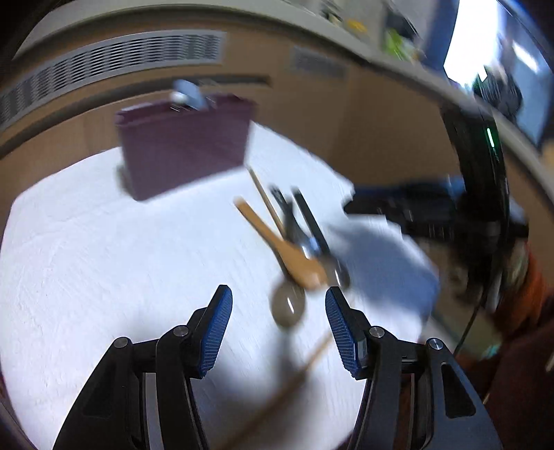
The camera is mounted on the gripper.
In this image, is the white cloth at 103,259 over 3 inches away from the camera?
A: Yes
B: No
A: Yes
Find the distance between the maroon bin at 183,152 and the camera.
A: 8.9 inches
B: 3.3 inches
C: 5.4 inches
A: 8.9 inches
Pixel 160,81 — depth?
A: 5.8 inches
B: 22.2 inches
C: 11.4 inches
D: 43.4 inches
C: 11.4 inches
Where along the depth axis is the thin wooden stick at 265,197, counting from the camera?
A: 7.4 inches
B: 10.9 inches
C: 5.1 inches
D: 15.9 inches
B: 10.9 inches
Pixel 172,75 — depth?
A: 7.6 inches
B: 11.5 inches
B: 11.5 inches
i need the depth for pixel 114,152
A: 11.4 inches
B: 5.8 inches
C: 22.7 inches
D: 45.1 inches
A: 11.4 inches
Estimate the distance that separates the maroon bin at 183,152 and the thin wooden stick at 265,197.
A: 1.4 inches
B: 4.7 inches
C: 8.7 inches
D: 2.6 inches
B: 4.7 inches
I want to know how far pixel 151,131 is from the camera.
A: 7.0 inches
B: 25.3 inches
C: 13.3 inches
A: 7.0 inches
